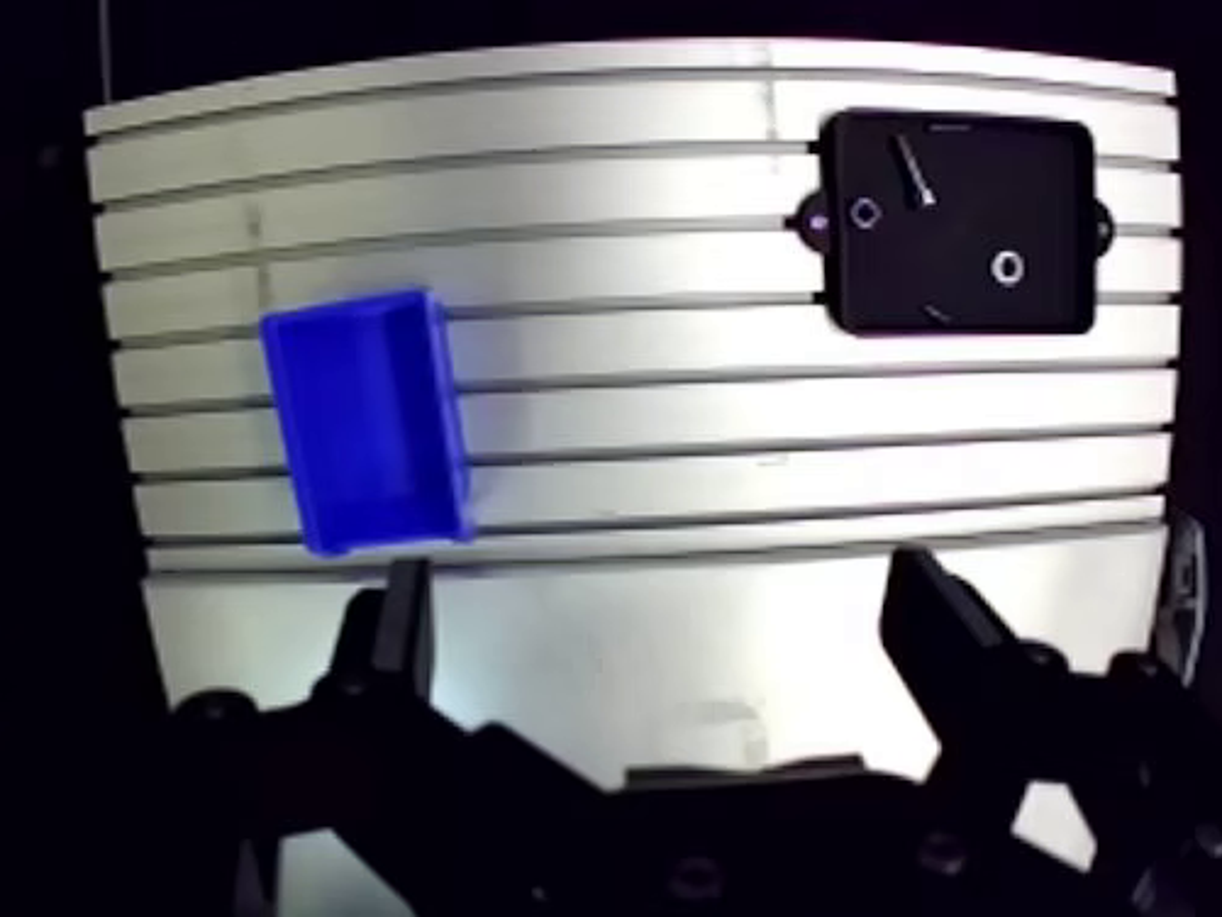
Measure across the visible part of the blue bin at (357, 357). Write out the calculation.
Physical size ≈ 10.6 cm
Opposite edges: (284, 440), (455, 411)
Size in pixels = √((455 - 284)² + (440 - 411)²) = 173 px
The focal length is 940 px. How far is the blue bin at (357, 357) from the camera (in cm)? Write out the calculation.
Depth = focal length · physical size / size in pixels = 940 · 10.6 / 173 = 57.6 cm
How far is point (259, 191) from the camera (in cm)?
59.5
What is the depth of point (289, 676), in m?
0.68
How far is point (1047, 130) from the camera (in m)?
0.53
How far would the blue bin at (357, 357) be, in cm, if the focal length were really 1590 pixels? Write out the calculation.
Depth = focal length · physical size / size in pixels = 1590 · 10.6 / 173 = 97.4 cm
